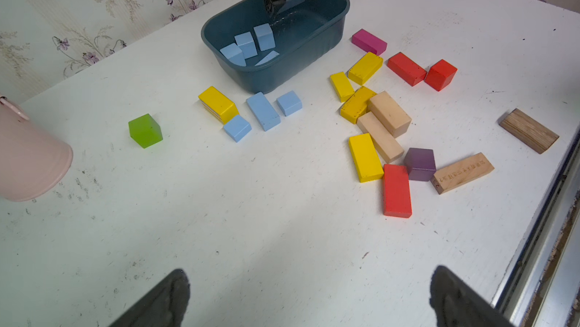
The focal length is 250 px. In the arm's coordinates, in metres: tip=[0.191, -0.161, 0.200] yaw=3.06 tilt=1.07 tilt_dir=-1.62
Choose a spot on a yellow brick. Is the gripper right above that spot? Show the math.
Yellow brick: pixel (369, 167)
Spot straight below the gripper: (324, 304)
Gap right in the image: about 0.063 m
Gap up in the image: about 0.139 m
Image right, in the arm's axes = (cos(yaw), sin(yaw)) = (cos(3.06), sin(3.06)) = (-0.997, 0.082)
Image up, in the arm's axes = (-sin(yaw), cos(yaw)) = (-0.082, -0.997)
Move = gap right * image right + gap up * image up = 0.063 * (-0.997, 0.082) + 0.139 * (-0.082, -0.997) = (-0.074, -0.133) m
Target = tip + move = (0.191, -0.161) + (-0.074, -0.133) = (0.117, -0.294) m
Distance to move = sqrt((-0.074)^2 + (-0.133)^2) = 0.152 m
Lined up (within 0.02 m)? 0.152 >= 0.02, so no
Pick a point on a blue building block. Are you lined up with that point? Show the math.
Blue building block: pixel (265, 113)
Spot straight below the gripper: (324, 304)
Gap right in the image: about -0.081 m
Gap up in the image: about 0.231 m
Image right, in the arm's axes = (cos(yaw), sin(yaw)) = (cos(3.06), sin(3.06)) = (-0.997, 0.082)
Image up, in the arm's axes = (-sin(yaw), cos(yaw)) = (-0.082, -0.997)
Move = gap right * image right + gap up * image up = -0.081 * (-0.997, 0.082) + 0.231 * (-0.082, -0.997) = (0.062, -0.237) m
Target = tip + move = (0.191, -0.161) + (0.062, -0.237) = (0.253, -0.398) m
Distance to move = sqrt(0.062^2 + (-0.237)^2) = 0.245 m
Lined up (within 0.02 m)? 0.245 >= 0.02, so no
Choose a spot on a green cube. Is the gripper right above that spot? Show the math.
Green cube: pixel (146, 132)
Spot straight below the gripper: (324, 304)
Gap right in the image: about -0.248 m
Gap up in the image: about 0.196 m
Image right, in the arm's axes = (cos(yaw), sin(yaw)) = (cos(3.06), sin(3.06)) = (-0.997, 0.082)
Image up, in the arm's axes = (-sin(yaw), cos(yaw)) = (-0.082, -0.997)
Move = gap right * image right + gap up * image up = -0.248 * (-0.997, 0.082) + 0.196 * (-0.082, -0.997) = (0.231, -0.216) m
Target = tip + move = (0.191, -0.161) + (0.231, -0.216) = (0.422, -0.377) m
Distance to move = sqrt(0.231^2 + (-0.216)^2) = 0.316 m
Lined up (within 0.02 m)? 0.316 >= 0.02, so no
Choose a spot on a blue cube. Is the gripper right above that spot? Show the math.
Blue cube: pixel (245, 41)
Spot straight below the gripper: (324, 304)
Gap right in the image: about -0.126 m
Gap up in the image: about 0.372 m
Image right, in the arm's axes = (cos(yaw), sin(yaw)) = (cos(3.06), sin(3.06)) = (-0.997, 0.082)
Image up, in the arm's axes = (-sin(yaw), cos(yaw)) = (-0.082, -0.997)
Move = gap right * image right + gap up * image up = -0.126 * (-0.997, 0.082) + 0.372 * (-0.082, -0.997) = (0.095, -0.381) m
Target = tip + move = (0.191, -0.161) + (0.095, -0.381) = (0.286, -0.542) m
Distance to move = sqrt(0.095^2 + (-0.381)^2) = 0.393 m
Lined up (within 0.02 m)? 0.393 >= 0.02, so no
